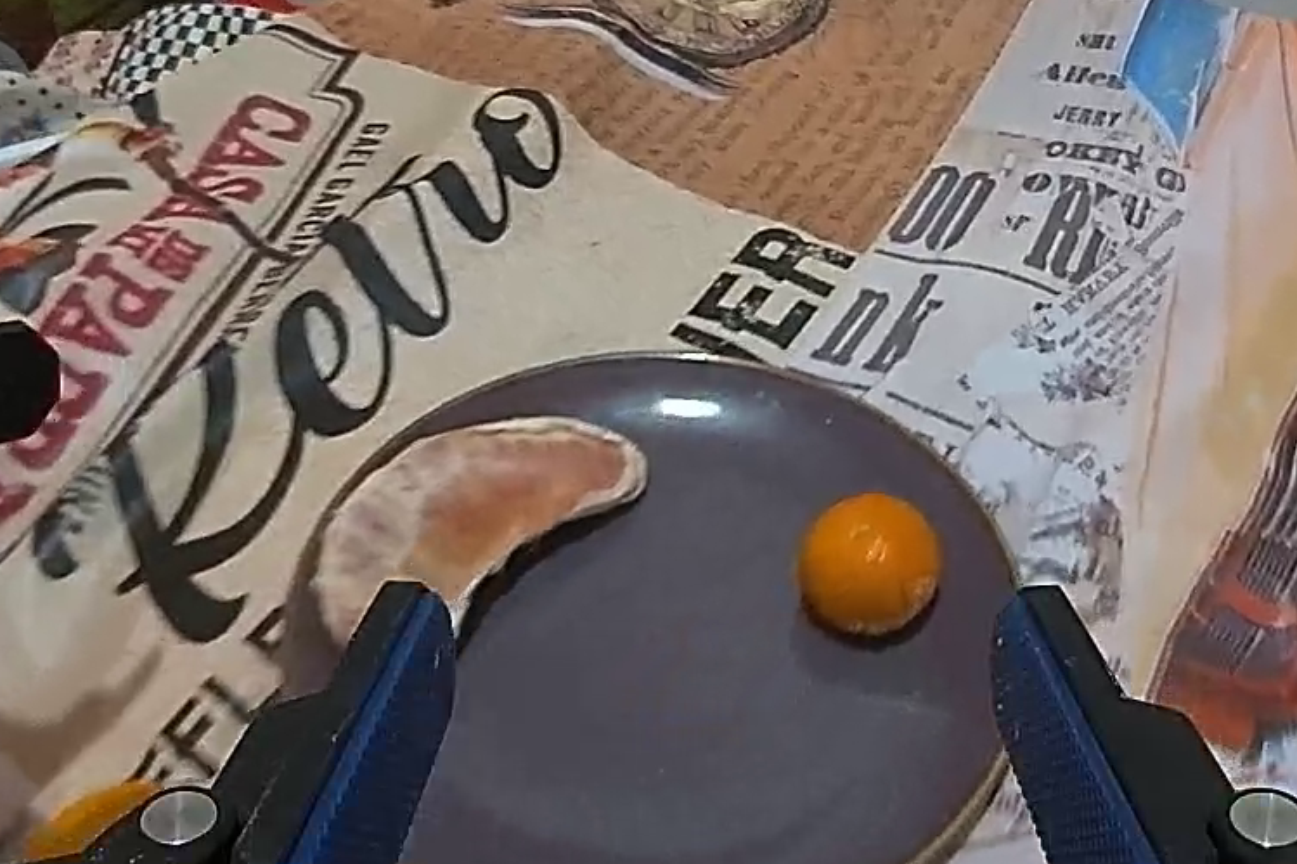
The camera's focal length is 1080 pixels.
**After mirroring the image horizontally, which of the two has the smaller x coordinate, the peeled citrus wedge or the small mandarin located at (873, 565)?**
the small mandarin

**Pushed sideways the short way to the frame's border, which border does the small mandarin located at (873, 565) hit, left or right?**
right

